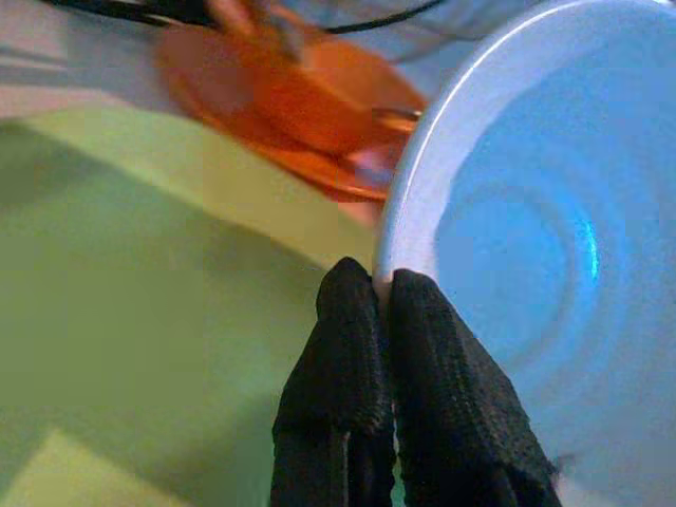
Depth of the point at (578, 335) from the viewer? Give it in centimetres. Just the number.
15.3
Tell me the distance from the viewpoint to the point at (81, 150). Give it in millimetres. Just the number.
191
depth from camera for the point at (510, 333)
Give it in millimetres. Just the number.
147
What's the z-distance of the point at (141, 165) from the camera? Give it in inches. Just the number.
7.9
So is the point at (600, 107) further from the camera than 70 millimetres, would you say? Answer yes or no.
yes
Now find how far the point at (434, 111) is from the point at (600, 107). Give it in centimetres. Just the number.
8.2
